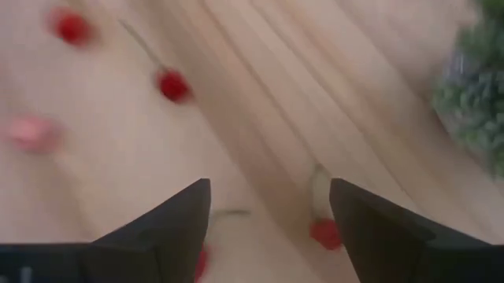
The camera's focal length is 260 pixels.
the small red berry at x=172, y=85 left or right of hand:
Left
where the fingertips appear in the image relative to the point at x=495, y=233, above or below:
Above
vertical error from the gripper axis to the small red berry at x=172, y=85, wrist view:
Up 30 mm
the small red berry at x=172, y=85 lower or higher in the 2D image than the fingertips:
Higher
